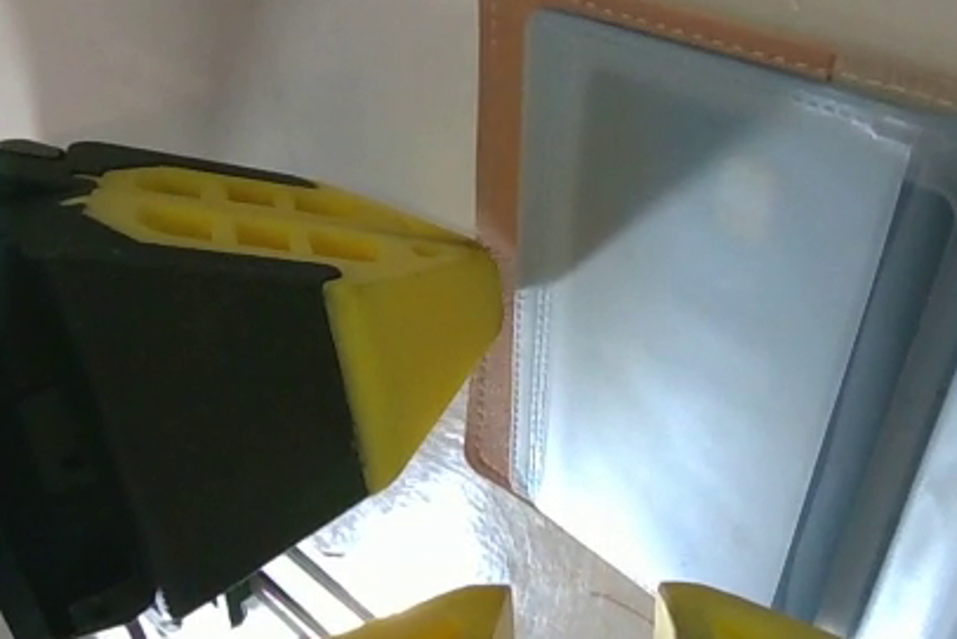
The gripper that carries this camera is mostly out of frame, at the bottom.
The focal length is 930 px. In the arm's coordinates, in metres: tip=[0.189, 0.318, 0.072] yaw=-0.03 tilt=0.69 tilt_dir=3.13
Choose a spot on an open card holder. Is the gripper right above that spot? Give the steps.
Open card holder: pixel (720, 324)
Going straight down, the gripper lands at: (813, 419)
Gap right in the picture ≈ -0.015 m
Gap up in the picture ≈ 0.010 m
Picture right, in the arm's axes = (cos(yaw), sin(yaw)) = (cos(-0.03), sin(-0.03)) = (1.000, -0.030)
Picture up, in the arm's axes = (-sin(yaw), cos(yaw)) = (0.030, 1.000)
Move = gap right × picture right + gap up × picture up = -0.015 × (1.000, -0.030) + 0.010 × (0.030, 1.000) = (-0.015, 0.010) m
New position = tip + move = (0.189, 0.318) + (-0.015, 0.010) = (0.174, 0.328) m
Length of the move = √((-0.015)² + 0.010²) = 0.018 m
Lined up (within 0.02 m)? 0.018 < 0.02, so yes
